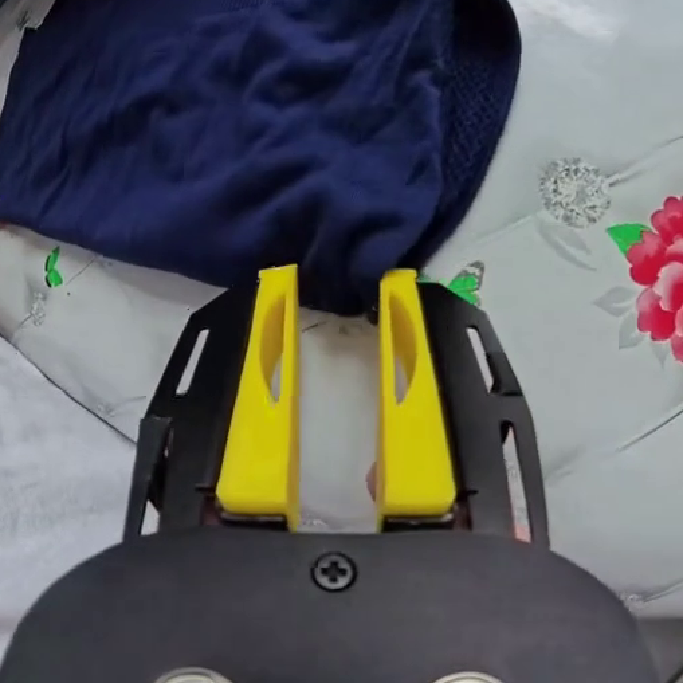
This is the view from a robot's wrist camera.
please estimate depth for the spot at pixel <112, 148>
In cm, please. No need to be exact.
approx. 23 cm
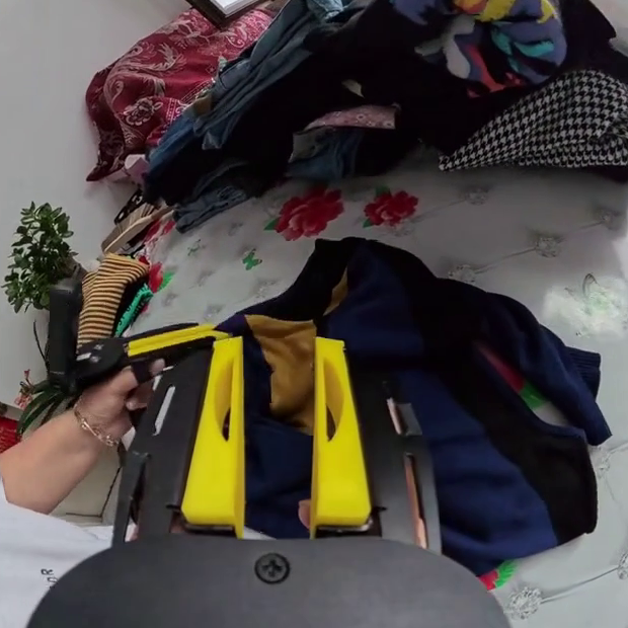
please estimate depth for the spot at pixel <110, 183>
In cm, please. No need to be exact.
approx. 120 cm
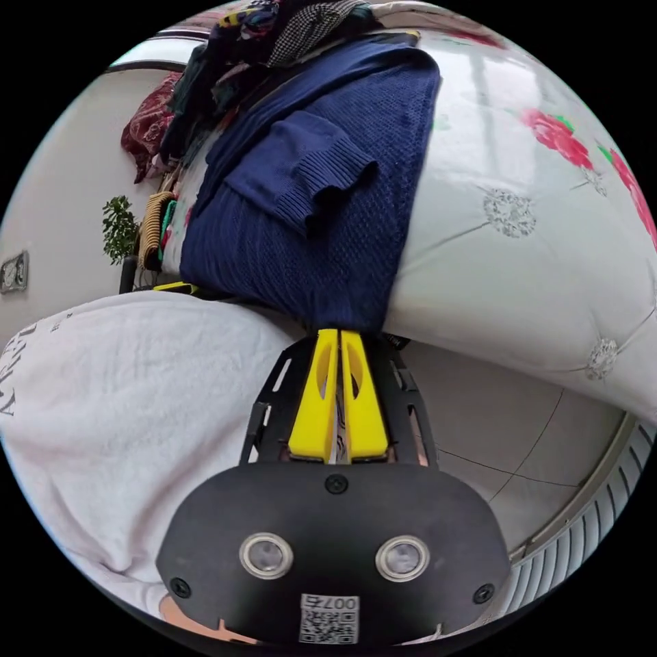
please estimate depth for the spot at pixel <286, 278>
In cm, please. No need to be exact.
approx. 18 cm
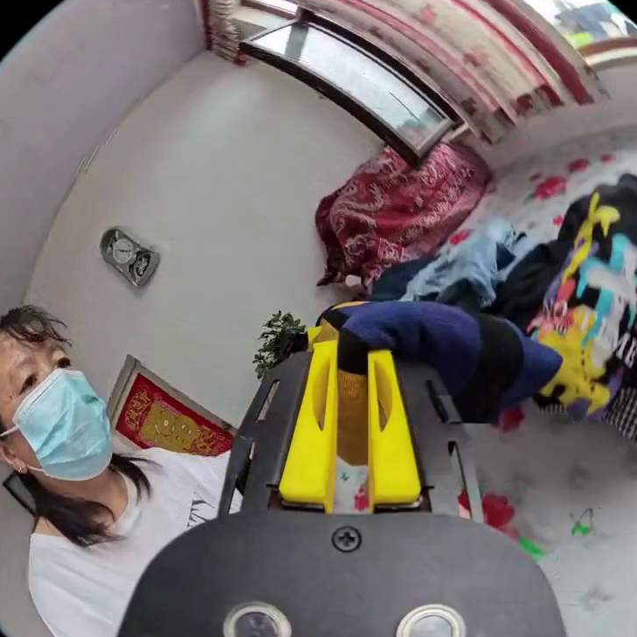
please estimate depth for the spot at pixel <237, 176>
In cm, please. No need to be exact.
approx. 166 cm
